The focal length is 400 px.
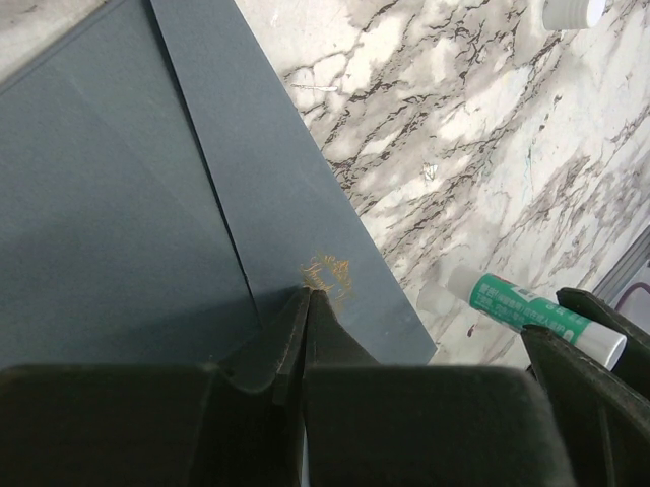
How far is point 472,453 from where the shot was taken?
0.030 meters

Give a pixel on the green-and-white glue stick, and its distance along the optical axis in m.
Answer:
(528, 312), 0.168 m

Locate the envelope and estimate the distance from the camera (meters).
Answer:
(132, 203), 0.100 meters

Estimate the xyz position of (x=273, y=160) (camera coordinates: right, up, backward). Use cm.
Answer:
(-1.7, 2.7, -12.3)

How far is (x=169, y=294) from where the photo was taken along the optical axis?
0.376 feet

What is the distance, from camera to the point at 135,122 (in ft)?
0.312

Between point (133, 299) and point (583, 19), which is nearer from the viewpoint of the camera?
point (133, 299)

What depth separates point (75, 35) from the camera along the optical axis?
83 mm

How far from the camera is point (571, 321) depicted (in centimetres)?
15.9

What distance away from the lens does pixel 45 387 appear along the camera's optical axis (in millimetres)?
33

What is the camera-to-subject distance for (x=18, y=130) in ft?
0.269

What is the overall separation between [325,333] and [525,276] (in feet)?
0.851

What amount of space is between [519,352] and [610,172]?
0.607 ft

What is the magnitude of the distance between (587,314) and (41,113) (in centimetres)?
19.5

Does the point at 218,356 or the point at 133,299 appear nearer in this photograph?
the point at 133,299

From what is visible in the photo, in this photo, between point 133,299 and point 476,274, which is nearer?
point 133,299

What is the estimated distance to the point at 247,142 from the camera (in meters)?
0.115

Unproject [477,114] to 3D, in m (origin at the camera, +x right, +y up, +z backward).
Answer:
(0.072, 0.064, -0.190)

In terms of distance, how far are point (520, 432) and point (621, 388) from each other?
0.497 ft
